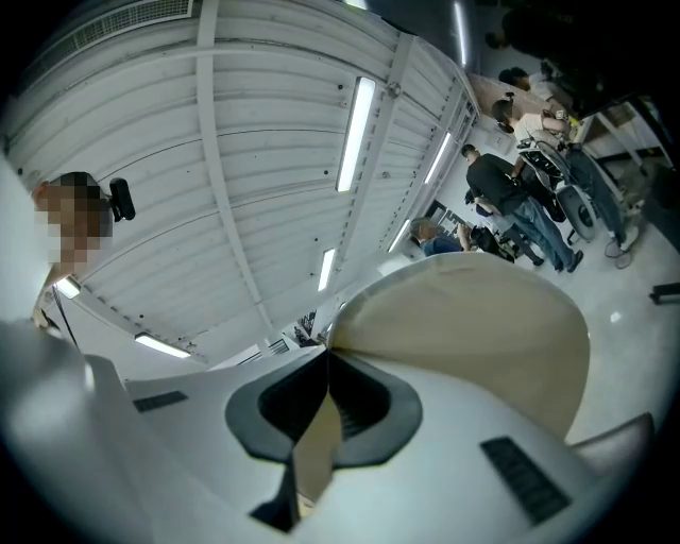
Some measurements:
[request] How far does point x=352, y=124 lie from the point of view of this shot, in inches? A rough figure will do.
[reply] About 45 inches
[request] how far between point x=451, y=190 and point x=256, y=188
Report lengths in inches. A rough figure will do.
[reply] About 200 inches
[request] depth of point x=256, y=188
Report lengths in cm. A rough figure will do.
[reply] About 148 centimetres
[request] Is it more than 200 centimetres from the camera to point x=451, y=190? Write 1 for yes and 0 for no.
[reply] 1
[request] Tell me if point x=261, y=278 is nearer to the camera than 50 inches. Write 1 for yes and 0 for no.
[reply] 0
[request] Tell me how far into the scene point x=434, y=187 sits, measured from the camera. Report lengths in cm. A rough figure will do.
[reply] About 397 centimetres
